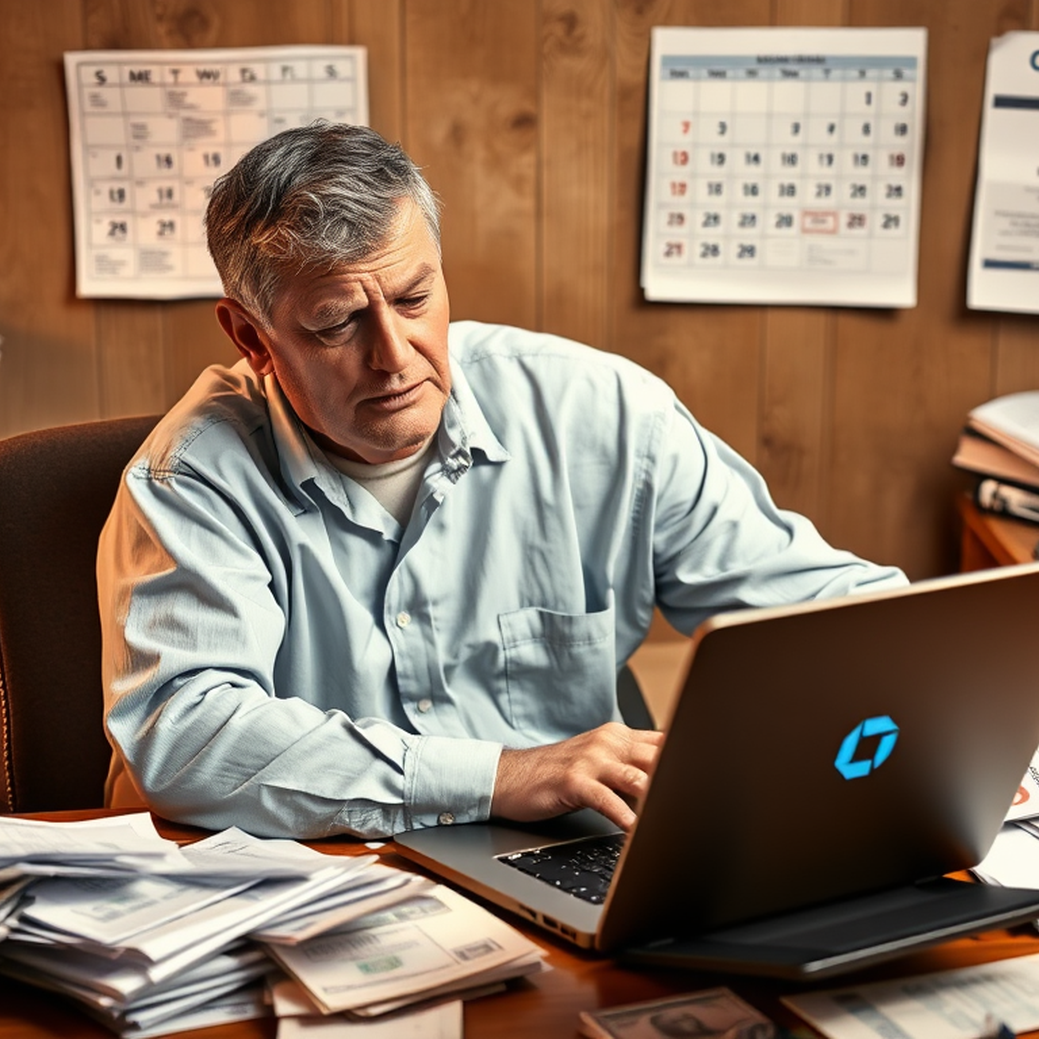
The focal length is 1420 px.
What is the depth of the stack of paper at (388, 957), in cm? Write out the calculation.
Edge pixels: (268, 946), (542, 951)
Physical span ≈ 18.2 cm
Apparent span = √((542 - 268)² + (951 - 946)²) = 274 px
Distance = focal length × physical span / apparent span = 1420 × 18.2 / 274 = 94.3 cm
